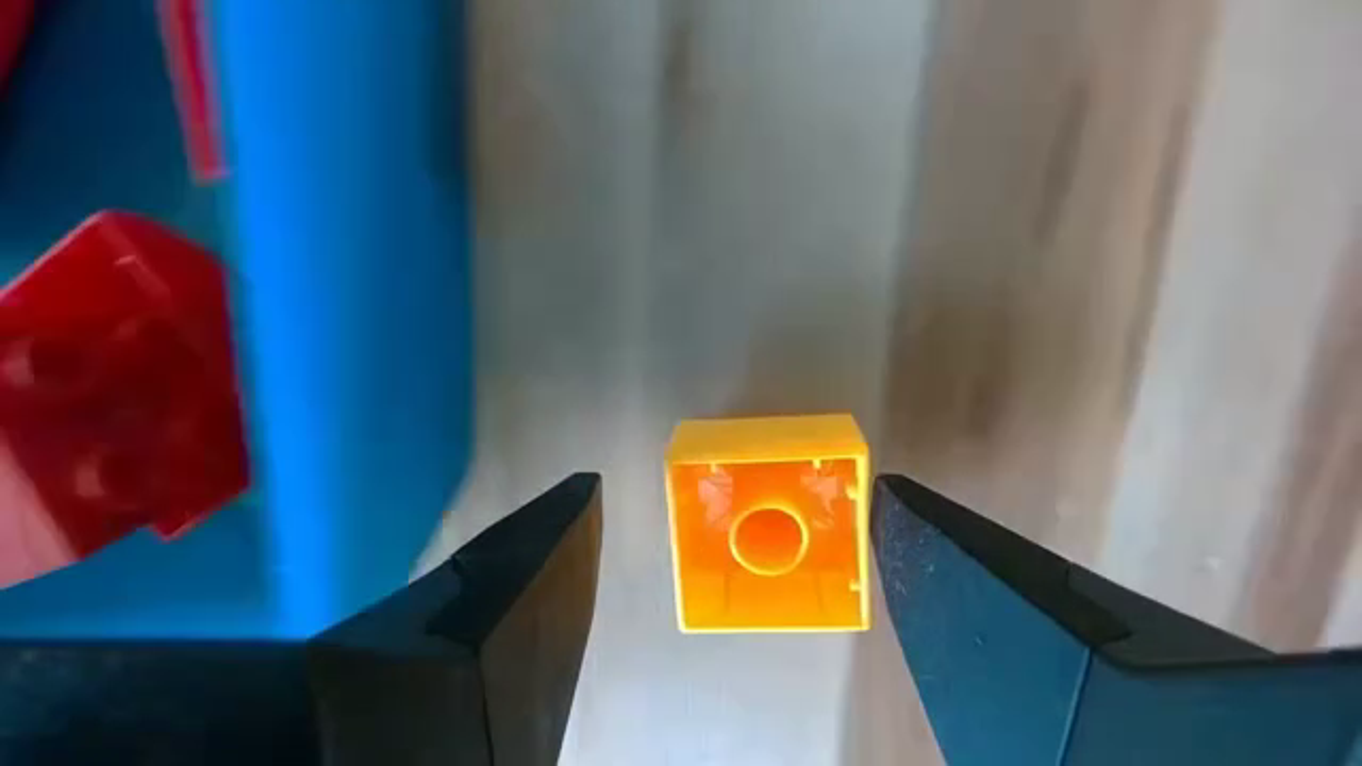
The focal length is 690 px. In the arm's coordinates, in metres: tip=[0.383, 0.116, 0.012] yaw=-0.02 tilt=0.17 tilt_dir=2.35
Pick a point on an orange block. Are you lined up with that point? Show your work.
Orange block: pixel (769, 475)
Spot straight below the gripper: (749, 509)
Offset right in the picture ≈ 0.003 m
Offset up in the picture ≈ 0.005 m
Picture right, in the arm's axes = (cos(yaw), sin(yaw)) = (cos(-0.02), sin(-0.02)) = (1.000, -0.020)
Picture up, in the arm's axes = (-sin(yaw), cos(yaw)) = (0.020, 1.000)
Move = offset right × picture right + offset up × picture up = 0.003 × (1.000, -0.020) + 0.005 × (0.020, 1.000) = (0.003, 0.005) m
New position = tip + move = (0.383, 0.116) + (0.003, 0.005) = (0.386, 0.121) m
Length of the move = √(0.003² + 0.005²) = 0.006 m
Lined up (within 0.02 m)? 0.006 < 0.02, so yes
